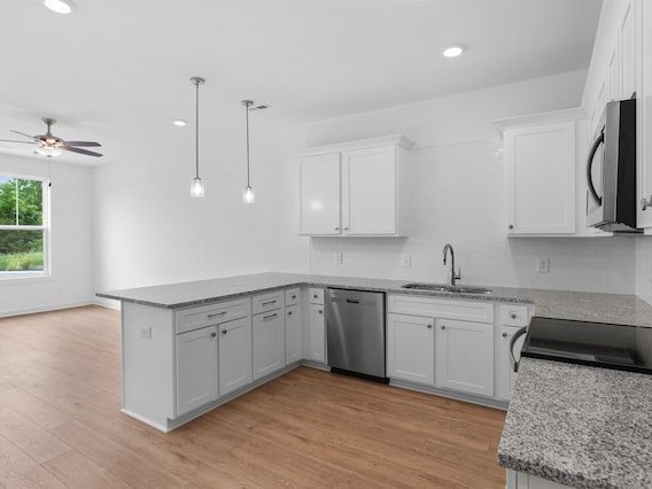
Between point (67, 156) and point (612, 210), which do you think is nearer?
point (612, 210)

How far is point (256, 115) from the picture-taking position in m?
4.33

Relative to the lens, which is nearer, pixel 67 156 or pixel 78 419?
pixel 78 419

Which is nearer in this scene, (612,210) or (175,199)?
(612,210)

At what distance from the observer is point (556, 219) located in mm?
2925

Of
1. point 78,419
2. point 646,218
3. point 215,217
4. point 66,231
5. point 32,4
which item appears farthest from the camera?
point 66,231

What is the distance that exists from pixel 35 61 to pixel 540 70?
4.05 m

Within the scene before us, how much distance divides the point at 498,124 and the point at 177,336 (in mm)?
2923

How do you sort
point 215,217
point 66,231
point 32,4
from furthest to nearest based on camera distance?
point 66,231 > point 215,217 > point 32,4

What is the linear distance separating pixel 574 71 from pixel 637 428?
3288 millimetres

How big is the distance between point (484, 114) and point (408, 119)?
2.45 ft

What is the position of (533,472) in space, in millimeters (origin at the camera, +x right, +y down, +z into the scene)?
(402, 442, 756)

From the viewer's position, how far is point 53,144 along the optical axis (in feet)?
14.1

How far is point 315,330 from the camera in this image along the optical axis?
12.8 ft

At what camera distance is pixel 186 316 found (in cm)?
272

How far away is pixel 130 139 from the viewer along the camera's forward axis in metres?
5.40

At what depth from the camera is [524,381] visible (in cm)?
119

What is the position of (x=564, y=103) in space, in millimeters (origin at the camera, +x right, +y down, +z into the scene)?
(2010, -1188, 3294)

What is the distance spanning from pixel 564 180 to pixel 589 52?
38.6 inches

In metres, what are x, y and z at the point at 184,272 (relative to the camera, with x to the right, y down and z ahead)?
(-2.22, 0.44, 5.99)

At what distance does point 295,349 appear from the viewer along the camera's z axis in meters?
3.87

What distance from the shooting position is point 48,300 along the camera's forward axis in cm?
690

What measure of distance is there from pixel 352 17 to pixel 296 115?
1930 mm
